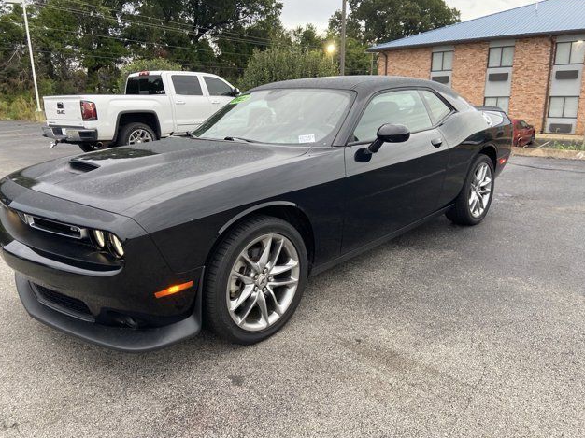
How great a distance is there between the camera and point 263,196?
101 inches

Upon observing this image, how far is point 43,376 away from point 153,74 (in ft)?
29.7

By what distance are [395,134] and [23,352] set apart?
2634 mm

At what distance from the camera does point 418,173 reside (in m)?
3.69

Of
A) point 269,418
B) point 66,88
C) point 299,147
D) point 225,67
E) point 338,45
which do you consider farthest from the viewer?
point 338,45

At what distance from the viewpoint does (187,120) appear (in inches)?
401

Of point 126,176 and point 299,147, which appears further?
point 299,147

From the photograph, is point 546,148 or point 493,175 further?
point 546,148

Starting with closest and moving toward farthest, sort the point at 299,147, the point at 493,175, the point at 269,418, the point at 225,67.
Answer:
the point at 269,418
the point at 299,147
the point at 493,175
the point at 225,67

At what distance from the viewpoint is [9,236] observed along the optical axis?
2535 mm

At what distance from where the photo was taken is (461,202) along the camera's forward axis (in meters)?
4.56

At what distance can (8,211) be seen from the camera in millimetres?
2614

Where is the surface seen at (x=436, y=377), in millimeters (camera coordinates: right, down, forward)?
(741, 816, 2359)

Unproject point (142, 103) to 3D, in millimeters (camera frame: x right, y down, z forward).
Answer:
(-3041, -2348, 9257)

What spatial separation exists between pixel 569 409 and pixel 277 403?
134 cm

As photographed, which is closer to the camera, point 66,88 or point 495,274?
point 495,274

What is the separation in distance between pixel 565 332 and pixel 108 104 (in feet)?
27.1

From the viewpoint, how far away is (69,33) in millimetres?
43354

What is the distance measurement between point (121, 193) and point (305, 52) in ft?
73.3

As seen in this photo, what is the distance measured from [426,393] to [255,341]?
971 mm

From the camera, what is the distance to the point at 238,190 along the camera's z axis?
247cm

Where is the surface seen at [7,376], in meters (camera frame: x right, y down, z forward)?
(-1.49, 0.83, 2.39)

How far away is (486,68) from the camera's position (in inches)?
1165
